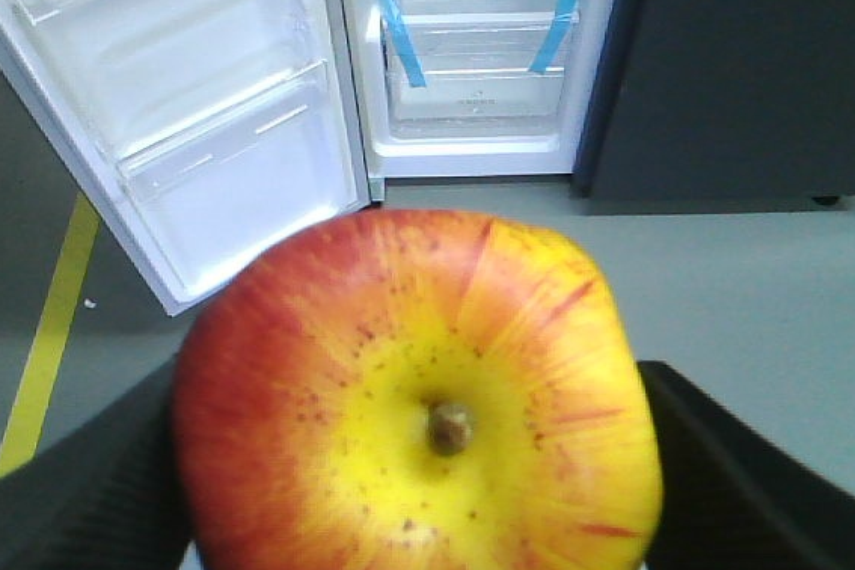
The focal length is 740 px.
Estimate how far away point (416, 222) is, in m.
0.106
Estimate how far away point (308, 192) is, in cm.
117.6
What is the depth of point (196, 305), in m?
1.238
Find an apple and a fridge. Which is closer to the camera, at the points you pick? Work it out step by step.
Apple: at (413, 425), depth ~ 9.8 cm
Fridge: at (232, 56), depth ~ 88.6 cm
Depths: 9.8 < 88.6
Answer: apple
